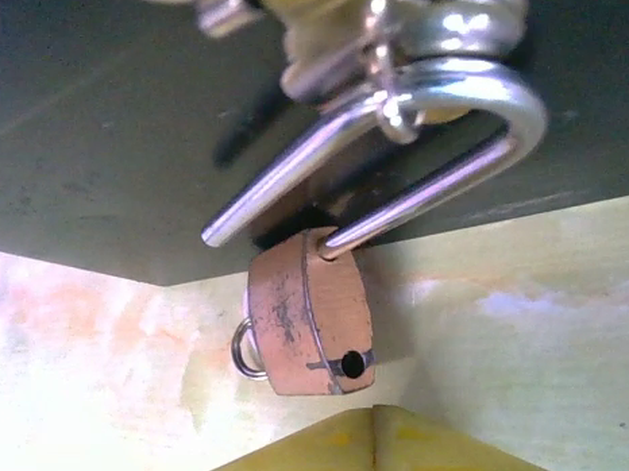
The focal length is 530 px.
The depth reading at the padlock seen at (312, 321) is 9.1 centimeters.
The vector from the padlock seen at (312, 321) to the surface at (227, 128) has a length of 3.8 centimeters.
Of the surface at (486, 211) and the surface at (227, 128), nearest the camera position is the surface at (227, 128).
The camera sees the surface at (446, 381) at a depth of 9.5 centimeters.
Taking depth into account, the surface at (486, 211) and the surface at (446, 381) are 3.2 centimeters apart.
